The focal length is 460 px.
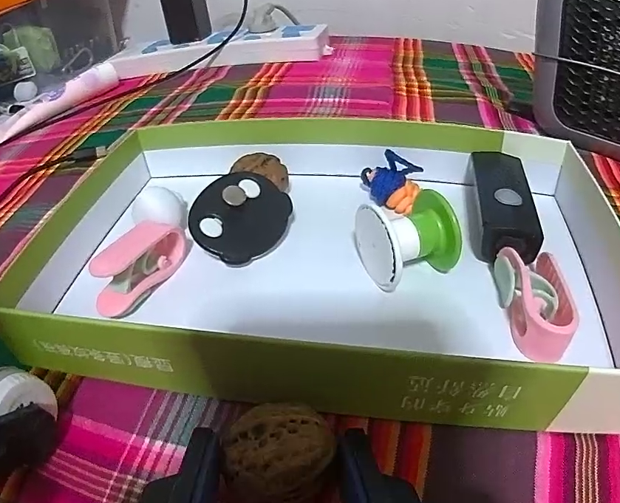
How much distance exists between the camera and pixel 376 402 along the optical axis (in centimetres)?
12.7

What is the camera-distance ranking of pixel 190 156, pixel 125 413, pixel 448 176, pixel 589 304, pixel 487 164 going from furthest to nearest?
pixel 190 156 → pixel 448 176 → pixel 487 164 → pixel 589 304 → pixel 125 413

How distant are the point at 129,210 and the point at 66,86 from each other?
277 millimetres

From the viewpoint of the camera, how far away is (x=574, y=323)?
0.14 meters

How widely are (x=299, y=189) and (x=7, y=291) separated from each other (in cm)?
15.0

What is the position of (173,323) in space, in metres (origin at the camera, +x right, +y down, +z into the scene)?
(-0.054, 0.028, 0.171)

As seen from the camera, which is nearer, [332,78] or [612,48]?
[612,48]

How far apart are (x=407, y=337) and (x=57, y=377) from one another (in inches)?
5.38

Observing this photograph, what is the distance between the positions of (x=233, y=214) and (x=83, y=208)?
76mm

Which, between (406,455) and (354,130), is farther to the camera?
(354,130)

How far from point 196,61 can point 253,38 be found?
0.207 ft

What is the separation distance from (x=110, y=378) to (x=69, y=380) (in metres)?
0.02

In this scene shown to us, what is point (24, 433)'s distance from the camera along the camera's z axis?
0.377 feet

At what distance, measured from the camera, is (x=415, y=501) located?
8.3 cm

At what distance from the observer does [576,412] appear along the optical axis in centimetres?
11.5

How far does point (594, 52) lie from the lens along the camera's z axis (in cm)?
22.7

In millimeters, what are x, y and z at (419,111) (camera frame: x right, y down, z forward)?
(80, -104, 319)

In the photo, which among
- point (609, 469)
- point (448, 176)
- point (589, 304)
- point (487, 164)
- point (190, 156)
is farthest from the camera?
point (190, 156)

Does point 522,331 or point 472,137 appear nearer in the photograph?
point 522,331

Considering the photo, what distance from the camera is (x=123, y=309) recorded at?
168mm

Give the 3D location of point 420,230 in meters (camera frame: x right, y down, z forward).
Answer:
(0.041, -0.008, 0.168)

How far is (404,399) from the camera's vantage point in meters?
0.12

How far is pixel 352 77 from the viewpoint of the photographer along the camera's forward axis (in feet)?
1.25
